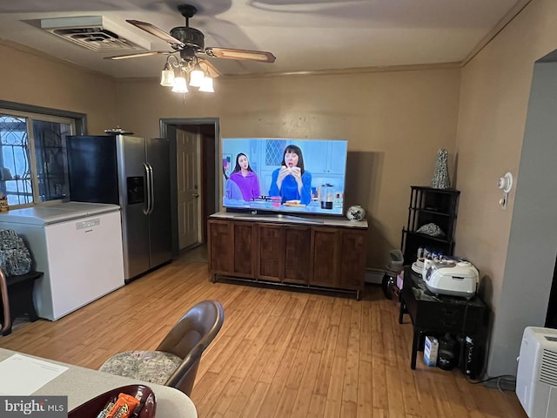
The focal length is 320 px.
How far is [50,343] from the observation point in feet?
8.80

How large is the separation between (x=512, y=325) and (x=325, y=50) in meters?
2.86

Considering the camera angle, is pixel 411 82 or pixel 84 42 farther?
pixel 411 82

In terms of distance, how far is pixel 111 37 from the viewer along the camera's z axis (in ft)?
9.14

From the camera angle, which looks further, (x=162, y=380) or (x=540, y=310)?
(x=540, y=310)

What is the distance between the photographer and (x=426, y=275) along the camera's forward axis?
2.57 m

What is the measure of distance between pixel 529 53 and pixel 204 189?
4718 mm

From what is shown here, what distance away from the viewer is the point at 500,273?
2.23 metres

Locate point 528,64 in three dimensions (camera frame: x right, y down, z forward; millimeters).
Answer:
(1585, -912, 2033)

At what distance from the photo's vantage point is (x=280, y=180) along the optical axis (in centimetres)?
390

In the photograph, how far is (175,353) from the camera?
176 centimetres

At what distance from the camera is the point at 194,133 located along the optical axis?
17.4 feet

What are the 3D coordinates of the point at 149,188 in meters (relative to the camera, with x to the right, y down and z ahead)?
(-1.65, -0.26, 4.11)

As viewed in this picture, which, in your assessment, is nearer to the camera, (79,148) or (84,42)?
(84,42)

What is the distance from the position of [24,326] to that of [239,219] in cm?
228

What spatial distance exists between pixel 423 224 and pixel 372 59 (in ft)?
6.30

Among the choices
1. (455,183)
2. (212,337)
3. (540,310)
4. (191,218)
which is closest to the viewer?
(212,337)

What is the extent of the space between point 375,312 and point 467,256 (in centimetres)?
106

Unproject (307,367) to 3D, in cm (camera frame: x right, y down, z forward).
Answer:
(22, 122, 248)

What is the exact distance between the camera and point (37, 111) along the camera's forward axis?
142 inches

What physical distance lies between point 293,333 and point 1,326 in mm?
2150

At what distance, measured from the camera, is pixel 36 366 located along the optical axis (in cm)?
111

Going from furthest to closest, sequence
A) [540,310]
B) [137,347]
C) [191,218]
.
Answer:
[191,218] > [137,347] > [540,310]
